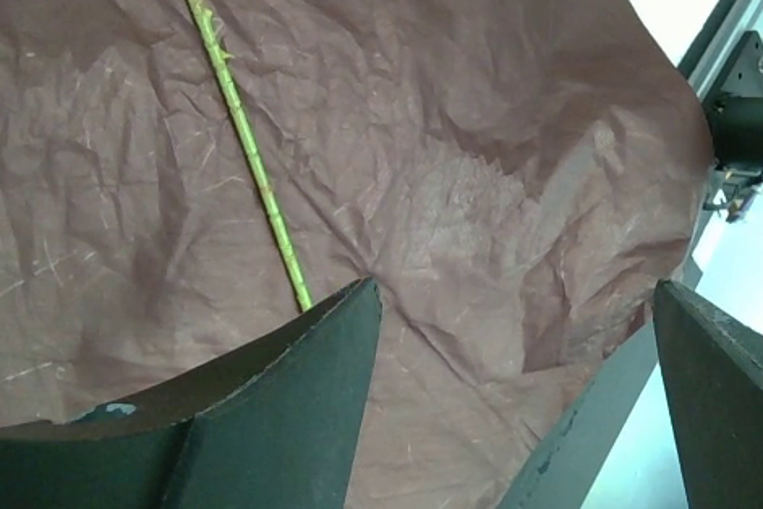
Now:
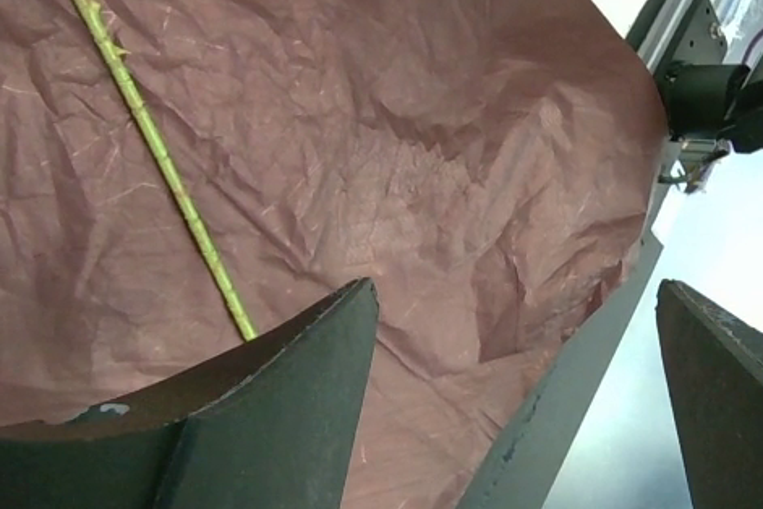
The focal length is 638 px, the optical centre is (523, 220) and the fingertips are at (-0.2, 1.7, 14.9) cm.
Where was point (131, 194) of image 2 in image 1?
[221, 186]
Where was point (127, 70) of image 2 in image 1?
[229, 73]
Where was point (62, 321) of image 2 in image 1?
[153, 301]
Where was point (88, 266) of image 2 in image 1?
[179, 251]
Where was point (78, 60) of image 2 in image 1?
[188, 61]
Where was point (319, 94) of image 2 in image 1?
[394, 105]
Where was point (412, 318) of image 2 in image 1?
[462, 324]
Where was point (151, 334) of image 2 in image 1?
[228, 319]
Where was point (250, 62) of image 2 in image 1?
[335, 71]
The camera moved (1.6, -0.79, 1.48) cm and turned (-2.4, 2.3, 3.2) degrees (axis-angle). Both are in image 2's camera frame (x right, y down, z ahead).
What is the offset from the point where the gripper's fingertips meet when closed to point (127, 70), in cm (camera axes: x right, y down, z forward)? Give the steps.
In image 1: (229, 73)
Lens distortion: small
With the camera's turn undone = (229, 73) rotated by (2.4, -2.3, -3.2) degrees = (185, 59)
Shift in x = 185 - 127 = 58 px
Pixels from centre = 185 - 523 = -338 px
Depth = (focal length * move right - pixels from centre * move ahead) / shift = (638 * 1.6 - (-338) * 1.48) / 58 = (1020.8 - (-500.24)) / 58 = 1521.04 / 58 = 26.2 cm
Right of the camera ≈ -16.5 cm
Down from the camera ≈ -6.2 cm
From the fingertips = (right, down, depth) - fingertips = (-16.5, -6.2, 26.2) - (-0.2, 1.7, 14.9) = (-16.3, -7.9, 11.3) cm
Would the fingertips close on that exact spot? no
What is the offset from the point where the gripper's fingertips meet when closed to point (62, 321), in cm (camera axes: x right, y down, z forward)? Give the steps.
In image 1: (153, 301)
Lens distortion: small
With the camera's turn undone = (153, 301) rotated by (2.4, -2.3, -3.2) degrees = (125, 297)
Shift in x = 125 - 62 = 63 px
Pixels from centre = 125 - 523 = -398 px
Depth = (focal length * move right - pixels from centre * move ahead) / shift = (638 * 1.6 - (-398) * 1.48) / 63 = (1020.8 - (-589.04)) / 63 = 1609.84 / 63 = 25.6 cm
Right of the camera ≈ -18.8 cm
Down from the camera ≈ 4.1 cm
From the fingertips = (right, down, depth) - fingertips = (-18.8, 4.1, 25.6) - (-0.2, 1.7, 14.9) = (-18.6, 2.4, 10.7) cm
Would the fingertips close on that exact spot? no
